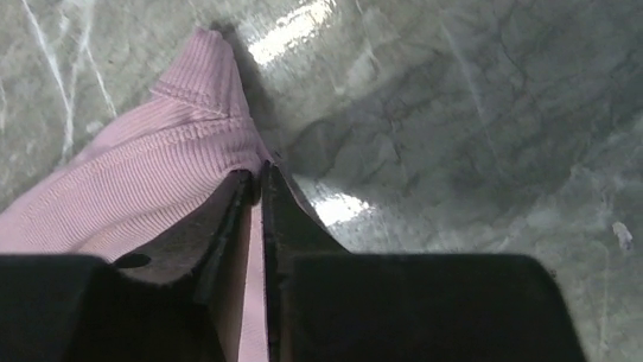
Please say if the pink fabric seen at (x=153, y=165) is on the left or right of the tool.
Answer:
left
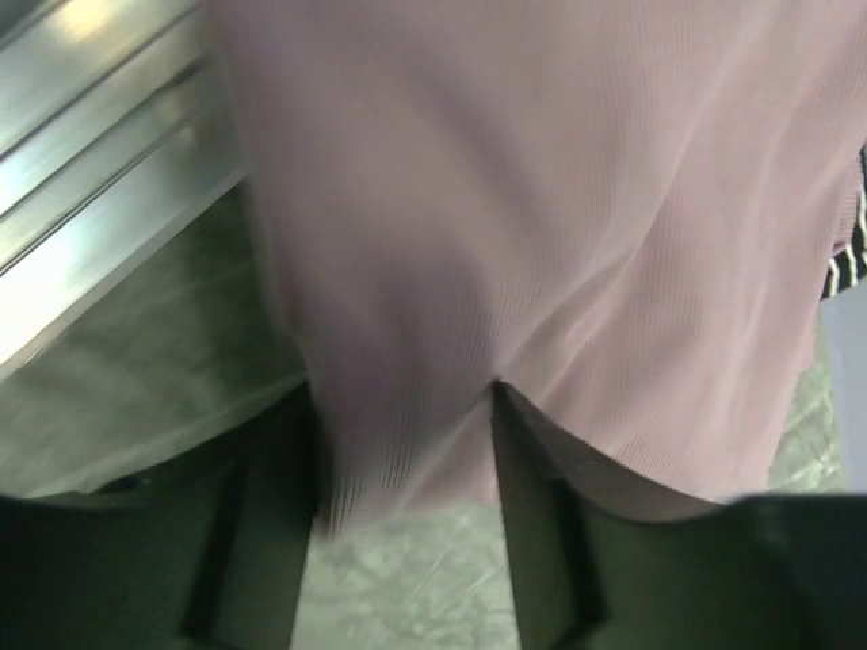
Please say if the pink fabric seen at (x=585, y=202) is on the left or right of the tool.
Answer:
right
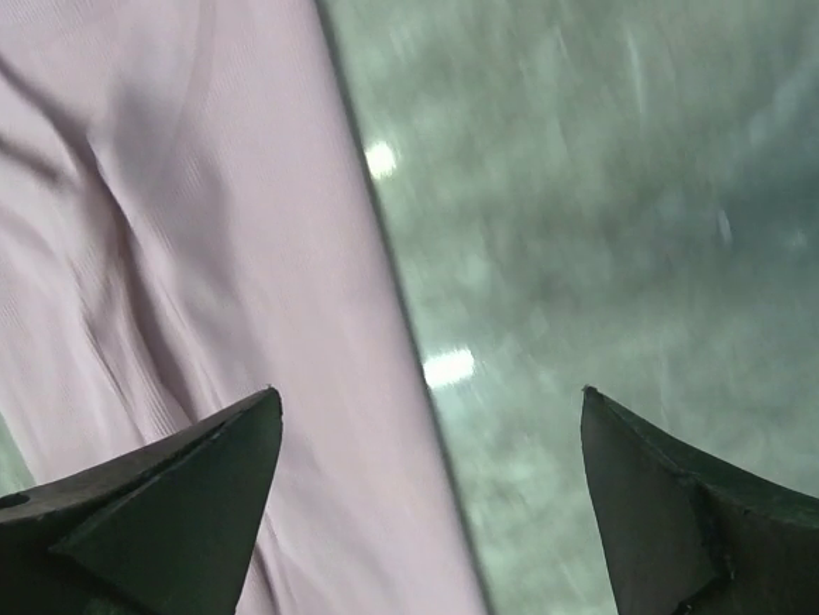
Please say if the pink fabric seen at (x=185, y=253) is on the left or right of the tool.
Answer:
left
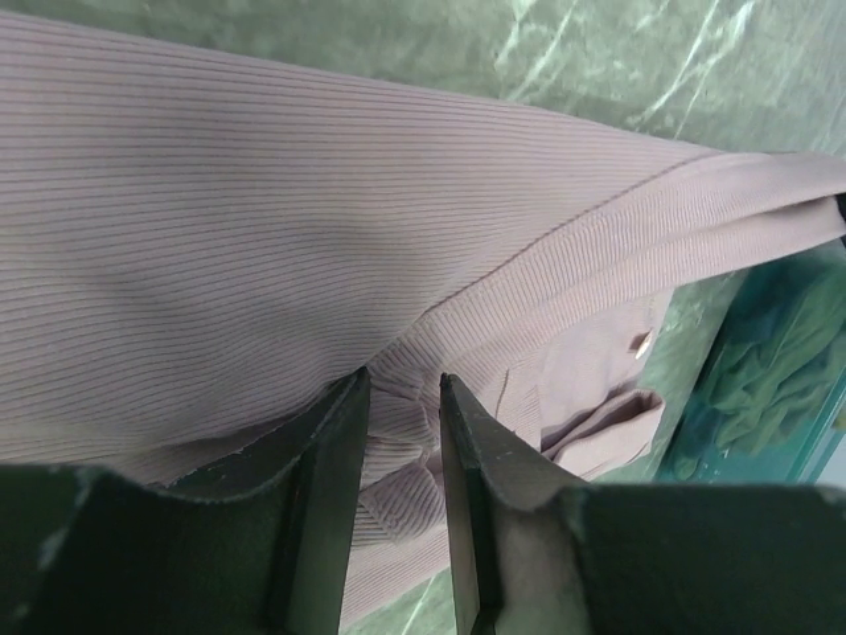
Please say if the fabric seen at (x=233, y=230) is on the left or right of the tool.
Answer:
left
